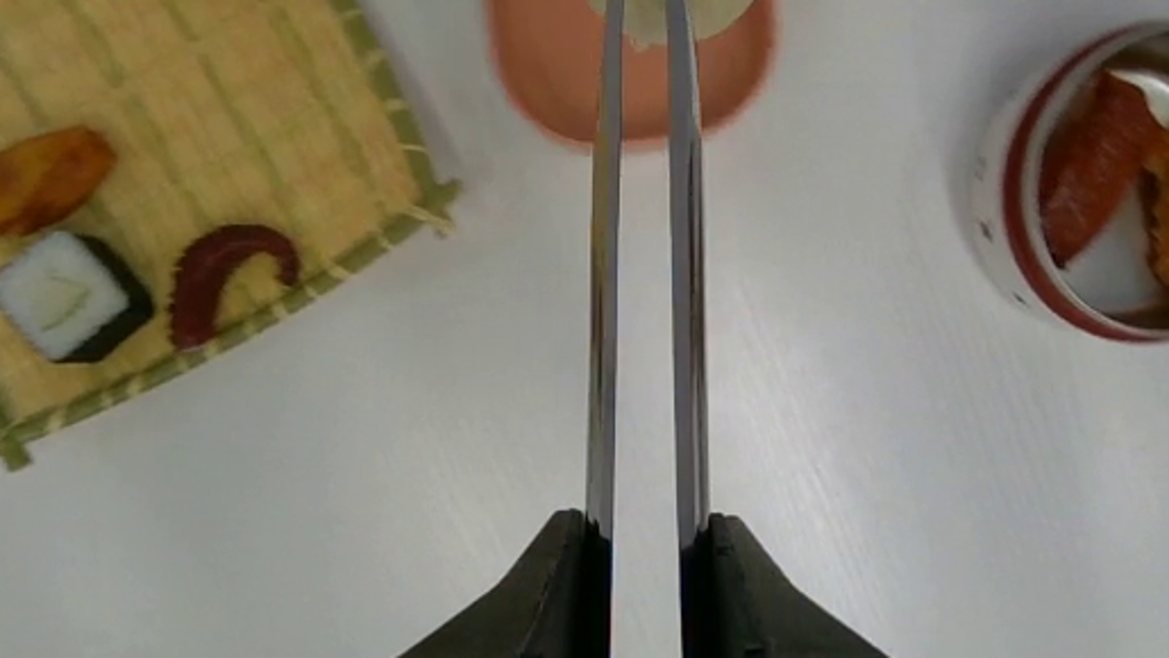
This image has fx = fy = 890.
Grasp planning: width of the sushi roll at (69, 296)? approx. 45mm
Guess how far the sushi roll at (69, 296) is from the lens. approx. 332mm
